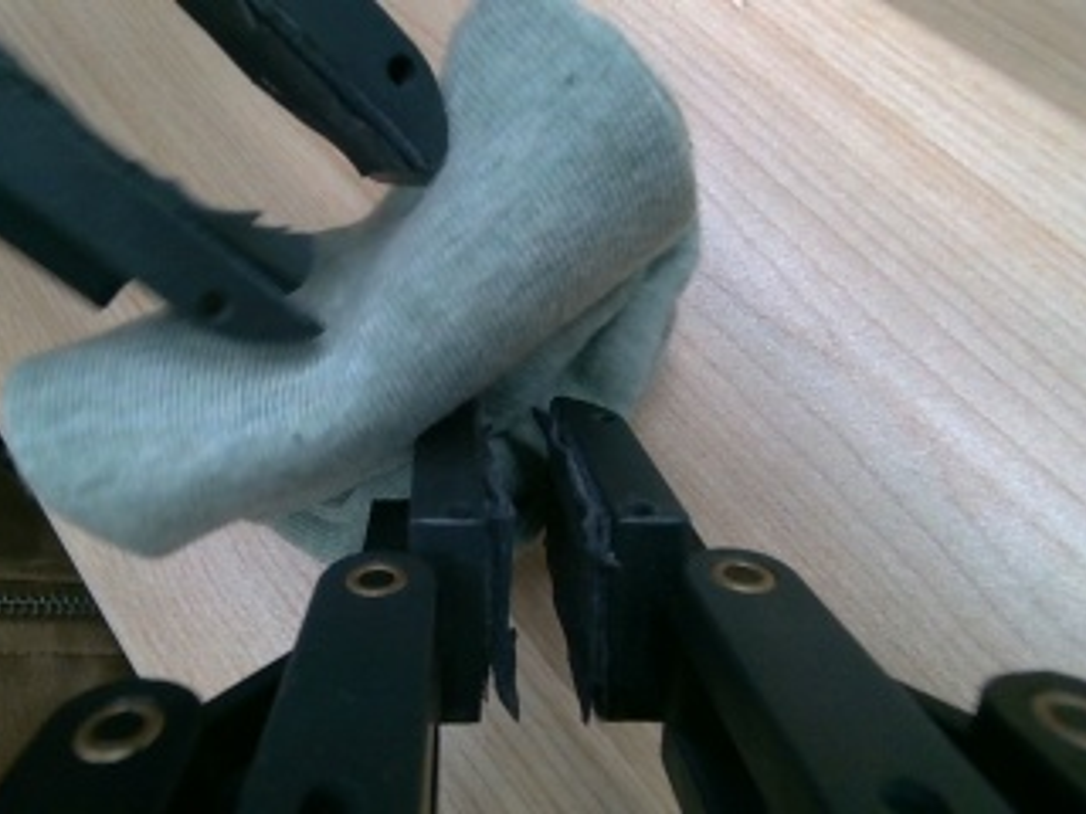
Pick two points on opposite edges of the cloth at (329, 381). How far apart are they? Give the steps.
Physical span ≈ 7.3 cm
Edge pixels: (121, 545), (676, 109)
Apparent span = √((676 − 121)² + (545 − 109)²) = 706 px
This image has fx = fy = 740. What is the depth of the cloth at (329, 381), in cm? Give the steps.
Distance from the camera = focal length × physical span / apparent span = 740 × 7.3 / 706 = 7.7 cm
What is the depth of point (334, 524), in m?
0.094
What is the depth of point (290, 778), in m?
0.042
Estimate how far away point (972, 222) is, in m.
0.118
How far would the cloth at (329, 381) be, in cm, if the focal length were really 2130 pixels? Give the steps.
Distance from the camera = focal length × physical span / apparent span = 2130 × 7.3 / 706 = 22.0 cm
